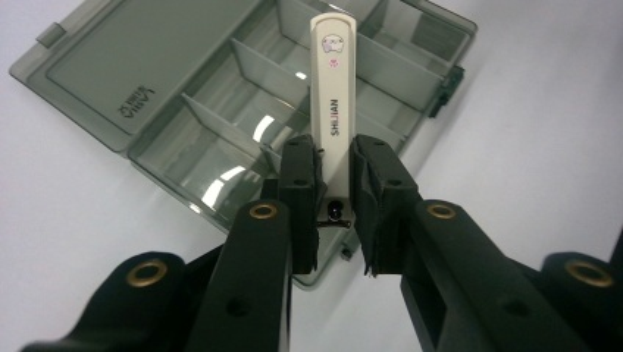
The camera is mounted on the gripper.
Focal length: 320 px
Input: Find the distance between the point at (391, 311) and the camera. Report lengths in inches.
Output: 7.6 inches
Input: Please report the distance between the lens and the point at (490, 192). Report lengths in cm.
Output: 21.4 centimeters
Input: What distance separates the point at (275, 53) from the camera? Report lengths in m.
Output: 0.246 meters
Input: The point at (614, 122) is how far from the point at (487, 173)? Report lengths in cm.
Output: 10.7 centimeters
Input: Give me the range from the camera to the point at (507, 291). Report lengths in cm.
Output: 5.0 centimeters
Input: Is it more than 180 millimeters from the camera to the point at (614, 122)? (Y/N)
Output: Y
